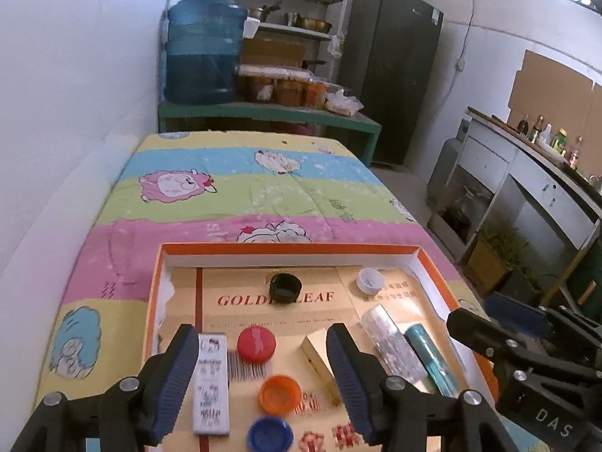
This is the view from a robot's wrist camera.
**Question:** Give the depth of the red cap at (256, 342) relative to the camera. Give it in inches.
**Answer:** Roughly 8.0in.

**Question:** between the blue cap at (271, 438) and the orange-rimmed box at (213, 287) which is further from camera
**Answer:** The orange-rimmed box is further away.

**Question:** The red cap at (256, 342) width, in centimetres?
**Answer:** 3.0cm or so.

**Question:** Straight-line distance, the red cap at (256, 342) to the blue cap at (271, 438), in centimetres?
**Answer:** Roughly 7.4cm.

